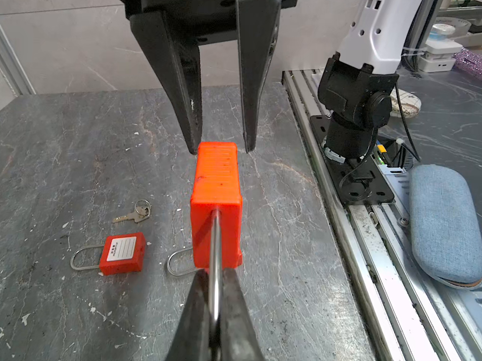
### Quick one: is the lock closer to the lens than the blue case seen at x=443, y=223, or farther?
closer

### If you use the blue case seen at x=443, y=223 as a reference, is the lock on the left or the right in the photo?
left

